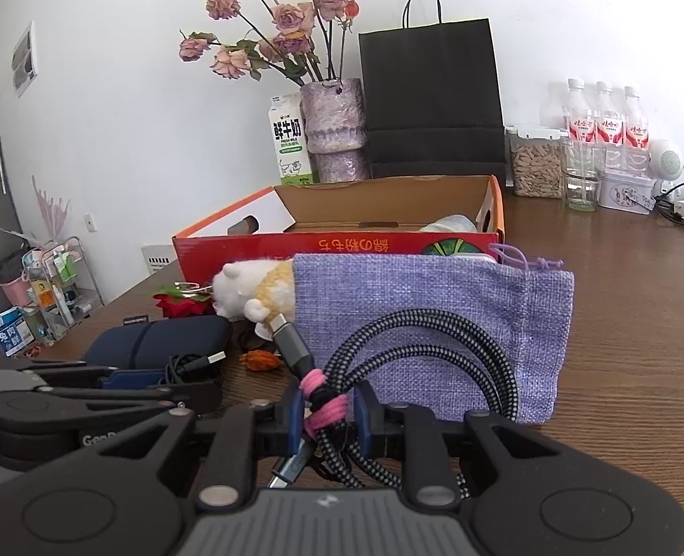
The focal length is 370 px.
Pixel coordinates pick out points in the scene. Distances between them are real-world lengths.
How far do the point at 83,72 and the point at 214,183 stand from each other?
0.85m

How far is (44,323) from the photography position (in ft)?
5.45

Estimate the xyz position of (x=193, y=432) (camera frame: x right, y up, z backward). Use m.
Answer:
(-0.037, -0.038, -0.081)

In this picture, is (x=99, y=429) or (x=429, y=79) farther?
(x=429, y=79)

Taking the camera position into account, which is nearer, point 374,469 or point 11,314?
point 374,469

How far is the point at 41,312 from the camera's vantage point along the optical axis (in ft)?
5.11

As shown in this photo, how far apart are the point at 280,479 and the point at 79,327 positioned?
0.42 meters

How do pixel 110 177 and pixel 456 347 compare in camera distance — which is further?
pixel 110 177

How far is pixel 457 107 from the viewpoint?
59.0 cm

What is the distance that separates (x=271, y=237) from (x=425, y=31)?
20.67 inches

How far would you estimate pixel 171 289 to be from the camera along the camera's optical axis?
1.082 feet

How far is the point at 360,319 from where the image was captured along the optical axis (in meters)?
0.19

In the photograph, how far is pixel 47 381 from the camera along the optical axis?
15.9 cm

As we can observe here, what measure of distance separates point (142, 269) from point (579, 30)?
5.331 feet

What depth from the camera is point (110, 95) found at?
1.03 meters

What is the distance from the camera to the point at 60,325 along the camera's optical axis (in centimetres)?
155.1

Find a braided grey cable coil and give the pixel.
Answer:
(427,338)

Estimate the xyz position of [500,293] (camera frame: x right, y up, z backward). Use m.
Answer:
(0.077, -0.007, -0.168)
